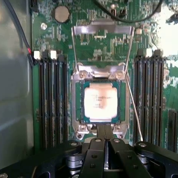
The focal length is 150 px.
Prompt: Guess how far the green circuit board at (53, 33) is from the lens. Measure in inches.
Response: Estimated at 7.8 inches.

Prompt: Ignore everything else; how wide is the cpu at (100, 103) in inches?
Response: Looks like 1.7 inches.

